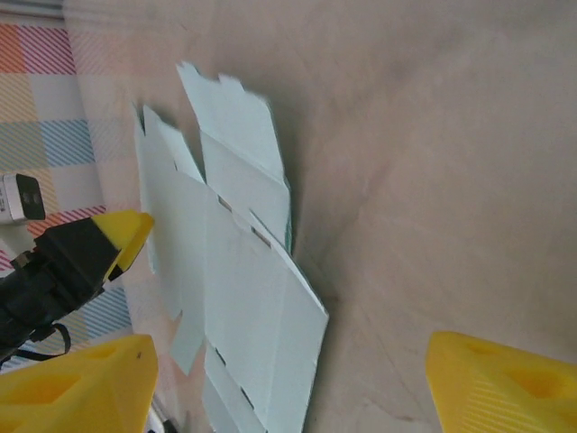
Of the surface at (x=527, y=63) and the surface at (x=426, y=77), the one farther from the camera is the surface at (x=426, y=77).
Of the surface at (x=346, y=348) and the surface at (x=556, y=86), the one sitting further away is the surface at (x=346, y=348).
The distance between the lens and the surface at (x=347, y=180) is 141 millimetres.
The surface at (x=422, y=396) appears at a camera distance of 131 millimetres.
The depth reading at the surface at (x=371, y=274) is 140 millimetres.
